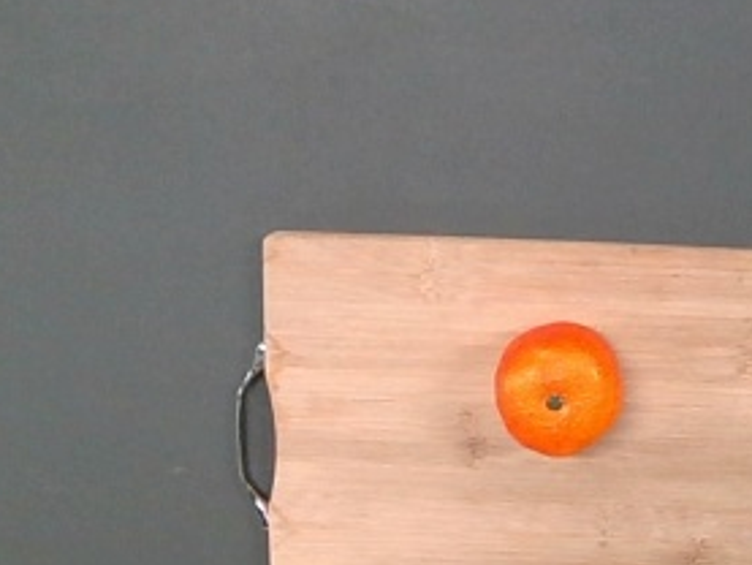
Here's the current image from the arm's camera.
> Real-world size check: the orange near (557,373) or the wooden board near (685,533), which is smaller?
orange
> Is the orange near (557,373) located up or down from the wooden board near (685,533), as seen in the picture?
up
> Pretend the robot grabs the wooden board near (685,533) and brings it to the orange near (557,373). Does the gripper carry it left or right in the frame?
left
